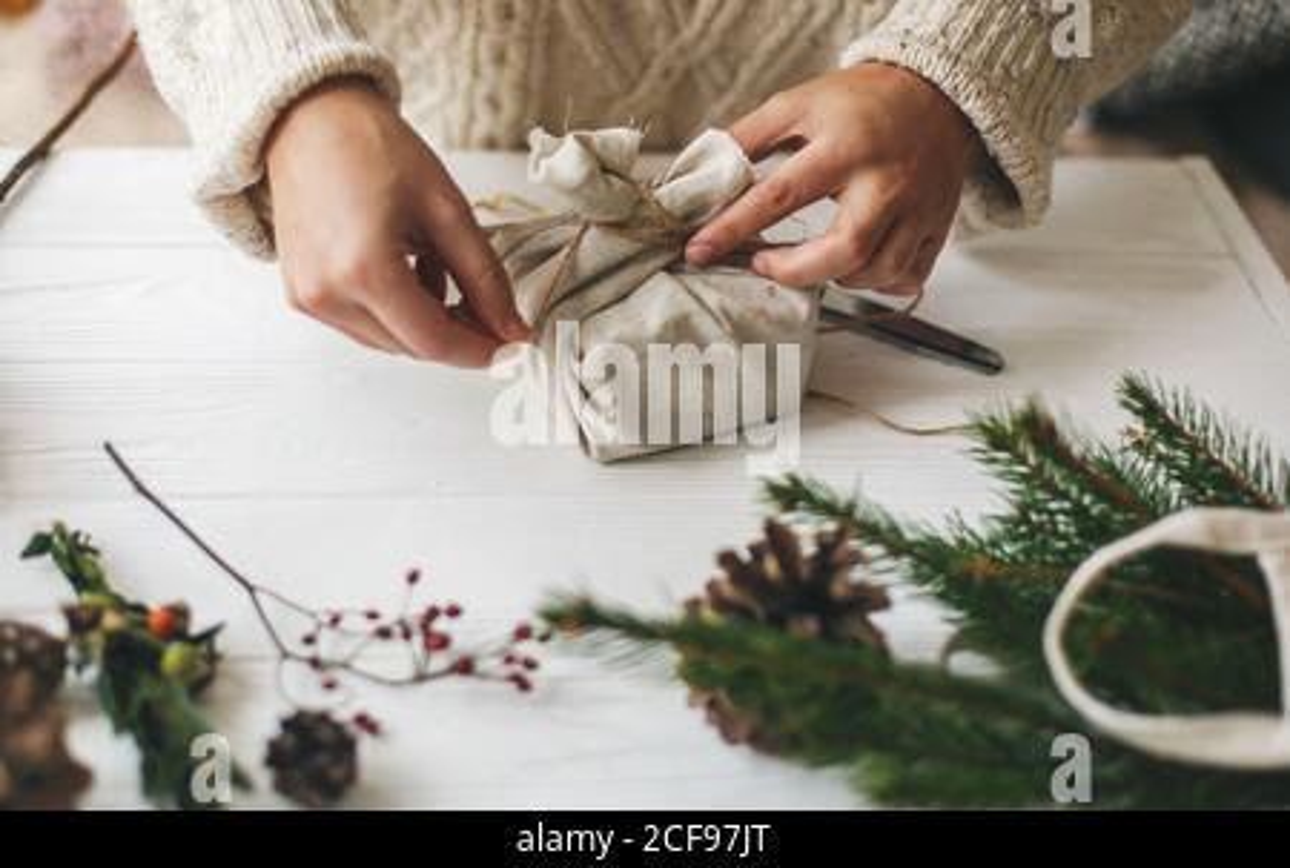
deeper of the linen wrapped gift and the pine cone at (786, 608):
the linen wrapped gift
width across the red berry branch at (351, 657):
104 mm
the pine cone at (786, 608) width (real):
75 mm
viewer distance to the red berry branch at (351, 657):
830 mm
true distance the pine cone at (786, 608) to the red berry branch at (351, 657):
183 mm
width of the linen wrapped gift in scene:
136 mm
